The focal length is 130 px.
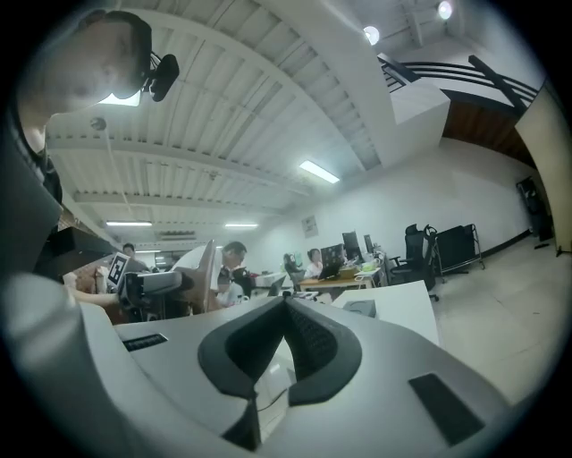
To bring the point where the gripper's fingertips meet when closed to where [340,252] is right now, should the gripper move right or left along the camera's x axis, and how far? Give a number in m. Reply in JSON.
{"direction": "right", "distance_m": 0.874}

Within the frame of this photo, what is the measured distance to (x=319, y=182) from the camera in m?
4.092

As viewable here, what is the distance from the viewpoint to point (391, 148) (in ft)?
7.555

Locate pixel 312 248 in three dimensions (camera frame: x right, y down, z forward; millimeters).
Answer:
(1015, 702, 4460)

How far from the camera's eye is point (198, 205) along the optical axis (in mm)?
3545

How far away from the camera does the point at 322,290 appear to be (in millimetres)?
2561

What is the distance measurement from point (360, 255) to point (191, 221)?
5635 millimetres

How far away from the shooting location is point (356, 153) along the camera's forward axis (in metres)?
2.913

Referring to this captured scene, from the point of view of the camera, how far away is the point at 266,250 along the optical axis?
6.008m

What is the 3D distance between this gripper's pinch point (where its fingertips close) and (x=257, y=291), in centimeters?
637.0

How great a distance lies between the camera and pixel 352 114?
71.40 inches

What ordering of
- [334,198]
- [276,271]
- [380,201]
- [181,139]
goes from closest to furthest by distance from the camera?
[181,139]
[380,201]
[334,198]
[276,271]

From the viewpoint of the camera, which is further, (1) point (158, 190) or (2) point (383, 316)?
(1) point (158, 190)

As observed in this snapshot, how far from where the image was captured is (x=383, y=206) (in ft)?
10.005

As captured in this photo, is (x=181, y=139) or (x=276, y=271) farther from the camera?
(x=276, y=271)

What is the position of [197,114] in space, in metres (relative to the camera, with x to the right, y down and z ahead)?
(-1.192, -1.606, 1.375)

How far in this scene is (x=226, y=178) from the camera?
2987 mm

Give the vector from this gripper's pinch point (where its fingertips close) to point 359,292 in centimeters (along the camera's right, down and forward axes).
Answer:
(68.7, 51.5, 91.6)

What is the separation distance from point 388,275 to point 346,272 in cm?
178.7

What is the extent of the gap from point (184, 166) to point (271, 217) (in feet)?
13.357

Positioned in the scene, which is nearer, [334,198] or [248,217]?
[334,198]

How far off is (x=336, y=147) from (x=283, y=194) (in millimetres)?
2276

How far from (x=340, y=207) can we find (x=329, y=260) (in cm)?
258.6

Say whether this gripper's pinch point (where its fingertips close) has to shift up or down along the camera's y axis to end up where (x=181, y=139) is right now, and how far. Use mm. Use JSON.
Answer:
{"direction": "up", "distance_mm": 1502}

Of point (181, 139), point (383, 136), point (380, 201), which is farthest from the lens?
point (380, 201)

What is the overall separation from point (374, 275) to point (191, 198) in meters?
4.385

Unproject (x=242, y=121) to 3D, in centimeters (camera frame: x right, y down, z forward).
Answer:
(-62.1, -166.5, 174.1)
